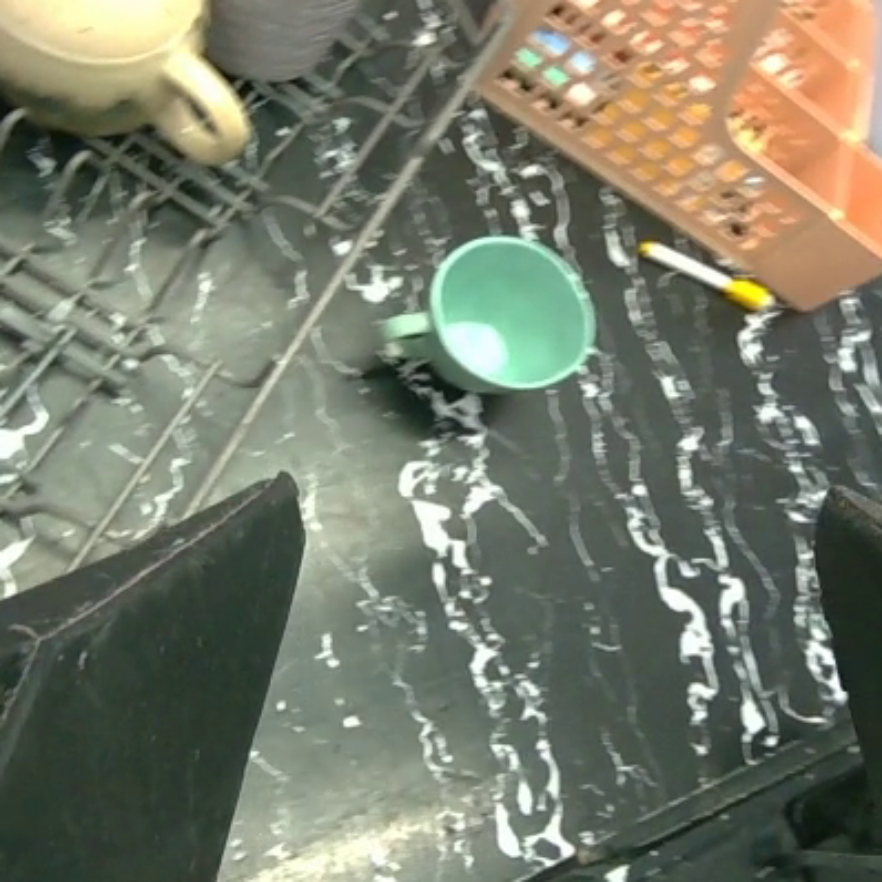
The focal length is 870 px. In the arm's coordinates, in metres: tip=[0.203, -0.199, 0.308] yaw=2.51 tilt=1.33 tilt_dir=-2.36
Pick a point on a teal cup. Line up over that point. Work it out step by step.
Teal cup: pixel (508, 322)
Where the gripper would land: (189, 663)
Offset right in the image ≈ 0.138 m
Offset up in the image ≈ 0.200 m
Image right, in the arm's axes = (cos(yaw), sin(yaw)) = (cos(2.51), sin(2.51)) = (-0.807, 0.590)
Image up, in the arm's axes = (-sin(yaw), cos(yaw)) = (-0.590, -0.807)
Move = offset right · image right + offset up · image up = 0.138 · (-0.807, 0.590) + 0.200 · (-0.590, -0.807) = (-0.229, -0.080) m
Goal = tip + move = (0.203, -0.199) + (-0.229, -0.080) = (-0.026, -0.279) m
Distance to move = √((-0.229)² + (-0.080)²) = 0.243 m
Lined up already (within 0.02 m)? 0.243 ≥ 0.02, so no
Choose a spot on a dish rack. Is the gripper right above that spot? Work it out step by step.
Dish rack: pixel (685, 47)
Where the gripper would land: (189, 663)
Offset right in the image ≈ 0.188 m
Offset up in the image ≈ 0.348 m
Image right, in the arm's axes = (cos(yaw), sin(yaw)) = (cos(2.51), sin(2.51)) = (-0.807, 0.590)
Image up, in the arm's axes = (-sin(yaw), cos(yaw)) = (-0.590, -0.807)
Move = offset right · image right + offset up · image up = 0.188 · (-0.807, 0.590) + 0.348 · (-0.590, -0.807) = (-0.357, -0.170) m
Goal = tip + move = (0.203, -0.199) + (-0.357, -0.170) = (-0.154, -0.369) m
Distance to move = √((-0.357)² + (-0.170)²) = 0.395 m
Lined up (within 0.02 m)? 0.395 ≥ 0.02, so no
